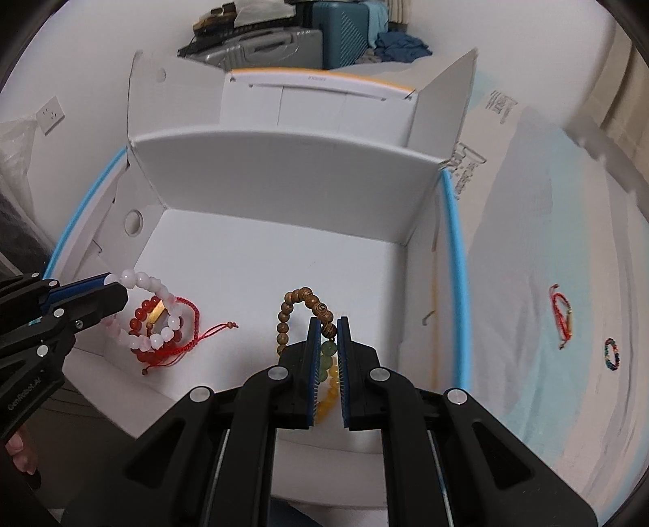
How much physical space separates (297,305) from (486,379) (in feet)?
0.701

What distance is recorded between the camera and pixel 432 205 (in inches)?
7.73

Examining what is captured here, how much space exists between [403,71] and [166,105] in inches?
30.83

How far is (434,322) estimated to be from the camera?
0.495 feet

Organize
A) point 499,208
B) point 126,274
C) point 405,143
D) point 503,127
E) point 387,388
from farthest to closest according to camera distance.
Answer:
point 503,127, point 405,143, point 499,208, point 126,274, point 387,388

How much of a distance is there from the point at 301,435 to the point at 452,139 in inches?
11.14

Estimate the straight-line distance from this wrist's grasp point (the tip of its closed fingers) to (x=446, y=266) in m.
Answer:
0.081

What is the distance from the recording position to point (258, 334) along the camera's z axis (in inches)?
8.75

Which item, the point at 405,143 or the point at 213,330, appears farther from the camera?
the point at 405,143

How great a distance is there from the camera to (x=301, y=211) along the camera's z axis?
262mm

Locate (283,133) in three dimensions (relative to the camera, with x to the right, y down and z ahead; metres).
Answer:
(-0.040, -0.108, 0.183)

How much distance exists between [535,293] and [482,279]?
9.9cm

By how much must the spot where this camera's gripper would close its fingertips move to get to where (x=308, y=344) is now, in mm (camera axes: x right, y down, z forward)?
(-10, -5, -33)

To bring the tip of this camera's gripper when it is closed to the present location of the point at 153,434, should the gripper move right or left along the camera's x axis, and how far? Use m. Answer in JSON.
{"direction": "left", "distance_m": 0.050}

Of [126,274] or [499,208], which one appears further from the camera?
[499,208]

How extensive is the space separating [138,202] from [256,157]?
0.176 meters

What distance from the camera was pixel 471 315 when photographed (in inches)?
9.35

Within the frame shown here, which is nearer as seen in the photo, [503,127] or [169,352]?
[169,352]

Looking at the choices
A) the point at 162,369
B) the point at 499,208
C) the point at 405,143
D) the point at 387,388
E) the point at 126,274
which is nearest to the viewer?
the point at 387,388

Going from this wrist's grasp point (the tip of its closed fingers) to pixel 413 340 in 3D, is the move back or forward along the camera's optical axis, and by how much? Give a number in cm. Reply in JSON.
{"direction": "forward", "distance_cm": 5.8}

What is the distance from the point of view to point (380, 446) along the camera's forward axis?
0.572ft

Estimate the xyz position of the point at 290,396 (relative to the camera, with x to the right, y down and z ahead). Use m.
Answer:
(-0.013, 0.042, 0.072)

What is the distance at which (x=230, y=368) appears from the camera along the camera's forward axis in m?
0.205

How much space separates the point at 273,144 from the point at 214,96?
0.284m

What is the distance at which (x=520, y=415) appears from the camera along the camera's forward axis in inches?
7.06

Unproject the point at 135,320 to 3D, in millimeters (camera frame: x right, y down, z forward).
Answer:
(-216, 61, 207)

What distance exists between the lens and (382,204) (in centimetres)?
23.2
